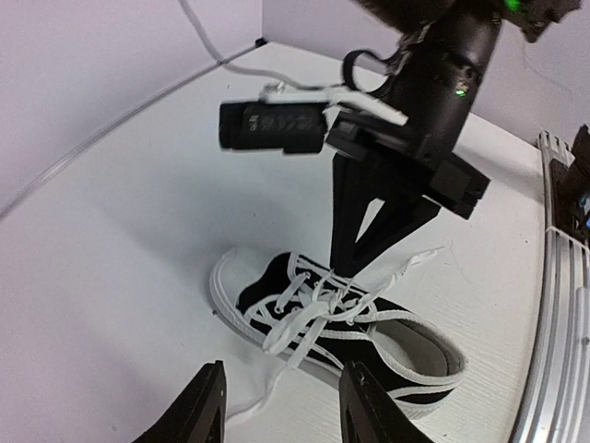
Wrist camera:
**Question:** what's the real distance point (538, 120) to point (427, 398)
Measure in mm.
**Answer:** 664 mm

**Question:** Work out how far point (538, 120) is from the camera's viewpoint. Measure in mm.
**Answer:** 524 mm

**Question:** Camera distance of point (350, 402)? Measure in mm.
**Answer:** 83 mm

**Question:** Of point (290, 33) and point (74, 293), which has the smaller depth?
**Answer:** point (74, 293)

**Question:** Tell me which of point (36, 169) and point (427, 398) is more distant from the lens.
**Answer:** point (36, 169)

